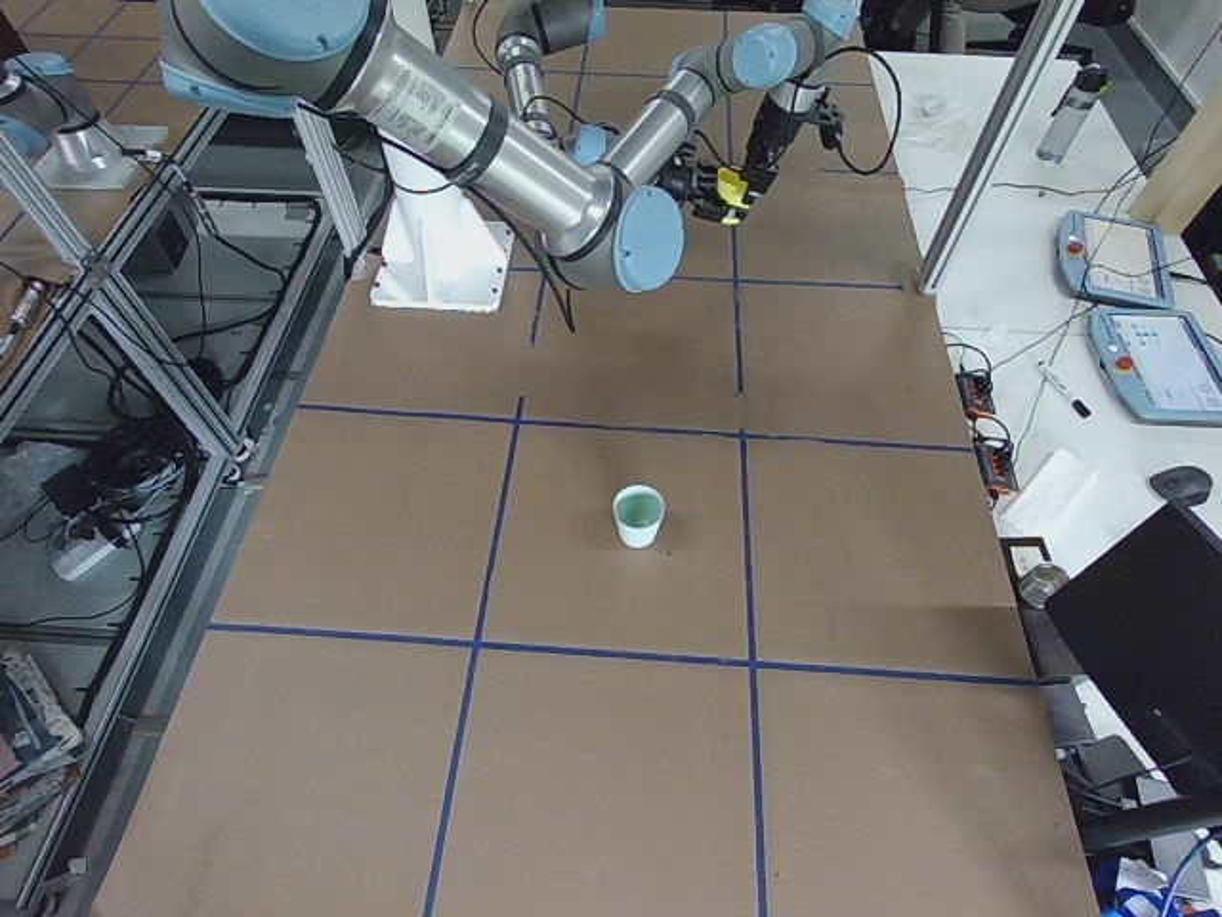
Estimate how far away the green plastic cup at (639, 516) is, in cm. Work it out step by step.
Real size ≈ 10.2 cm
Edge pixels: (639, 484), (639, 549)
Size in the image = 549 - 484 = 65 px
Focal length ≈ 710 px
Depth = focal length * real size / size in the image = 710 * 10.2 / 65 = 111.4 cm
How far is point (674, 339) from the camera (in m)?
1.366
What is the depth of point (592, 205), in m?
0.768
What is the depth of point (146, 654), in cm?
180.8
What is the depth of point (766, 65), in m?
0.947
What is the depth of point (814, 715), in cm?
96.7
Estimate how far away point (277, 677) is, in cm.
99.6
